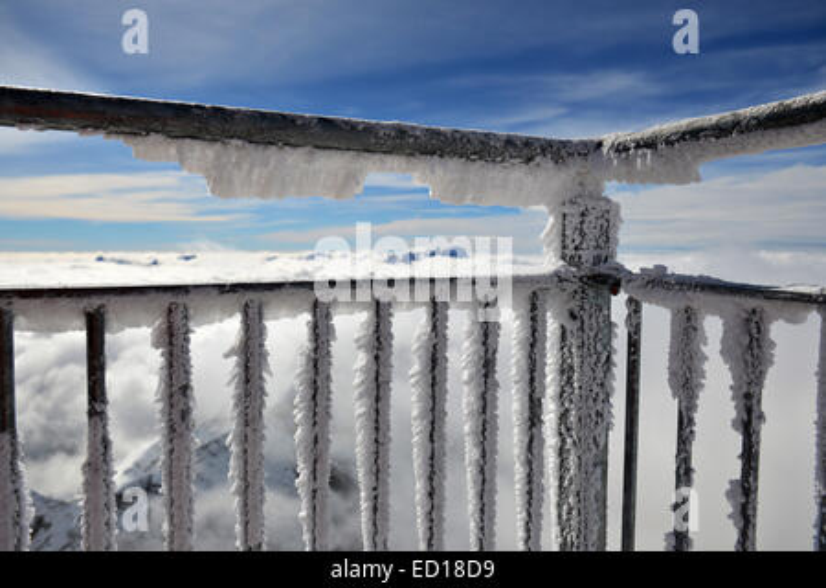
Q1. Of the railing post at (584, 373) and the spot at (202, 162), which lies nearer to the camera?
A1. The spot at (202, 162)

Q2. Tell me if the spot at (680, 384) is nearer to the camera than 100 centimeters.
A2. Yep

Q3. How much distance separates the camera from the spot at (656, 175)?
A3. About 81 centimeters

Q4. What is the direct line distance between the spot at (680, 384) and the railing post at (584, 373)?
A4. About 15 centimeters

